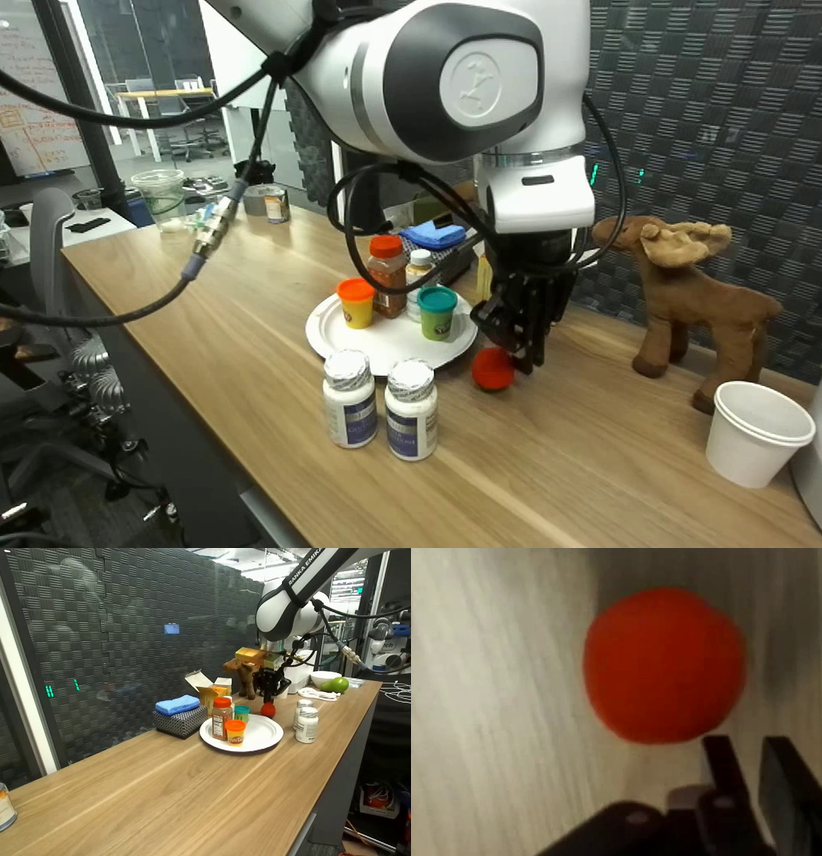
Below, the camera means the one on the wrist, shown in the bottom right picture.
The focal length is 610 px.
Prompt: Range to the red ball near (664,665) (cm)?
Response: approximately 14.5 cm

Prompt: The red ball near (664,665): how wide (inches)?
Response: approximately 1.6 in

